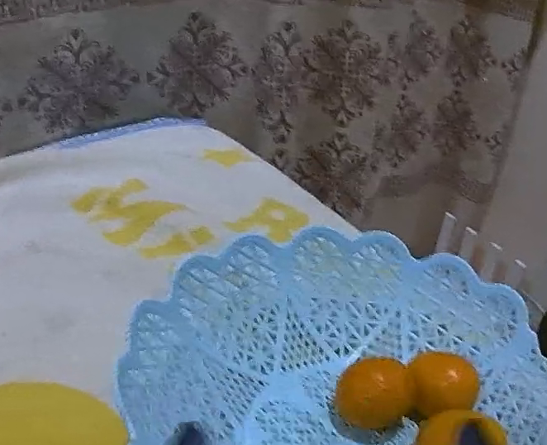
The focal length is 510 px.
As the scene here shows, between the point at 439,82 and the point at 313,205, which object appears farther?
the point at 439,82

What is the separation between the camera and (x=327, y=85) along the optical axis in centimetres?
66.8

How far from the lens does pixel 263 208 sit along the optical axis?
0.410 meters

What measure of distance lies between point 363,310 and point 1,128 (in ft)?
1.535

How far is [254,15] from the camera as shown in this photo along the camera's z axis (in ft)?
1.941

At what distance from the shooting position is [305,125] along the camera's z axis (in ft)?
2.258

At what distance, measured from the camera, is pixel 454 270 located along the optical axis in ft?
0.917

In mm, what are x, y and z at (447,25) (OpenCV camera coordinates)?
(311, -379, 863)

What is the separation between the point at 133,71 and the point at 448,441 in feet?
1.764

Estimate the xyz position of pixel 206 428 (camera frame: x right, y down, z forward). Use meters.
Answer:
(-0.032, 0.093, 0.219)

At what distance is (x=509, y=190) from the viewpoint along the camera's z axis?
3.270 feet

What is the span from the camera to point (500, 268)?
1033 mm

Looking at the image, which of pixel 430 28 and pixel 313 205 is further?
pixel 430 28

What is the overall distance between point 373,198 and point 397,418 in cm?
76.1

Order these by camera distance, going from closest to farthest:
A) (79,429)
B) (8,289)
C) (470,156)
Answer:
(79,429) < (8,289) < (470,156)

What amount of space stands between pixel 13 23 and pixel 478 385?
0.547 m

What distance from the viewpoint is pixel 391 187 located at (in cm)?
97.9
